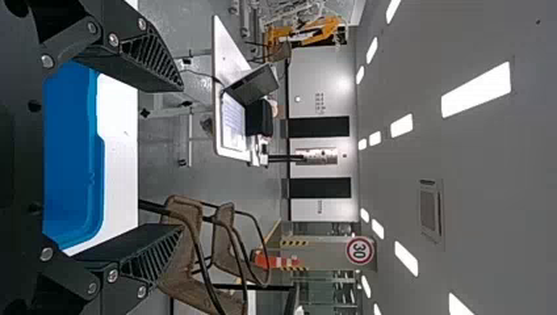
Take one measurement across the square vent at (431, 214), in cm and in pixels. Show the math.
True span ≈ 83.8 cm
Edges: (431, 180), (431, 240)
Span in pixels = 240 - 180 = 60 px
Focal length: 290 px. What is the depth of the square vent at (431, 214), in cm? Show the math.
Depth = focal length · true span / span in pixels = 290 · 83.8 / 60 = 405.0 cm
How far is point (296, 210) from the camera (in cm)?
958.7
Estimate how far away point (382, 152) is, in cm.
662.3
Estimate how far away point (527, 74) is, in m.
2.215
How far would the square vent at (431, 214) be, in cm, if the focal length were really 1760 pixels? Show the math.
Depth = focal length · true span / span in pixels = 1760 · 83.8 / 60 = 2458.1 cm
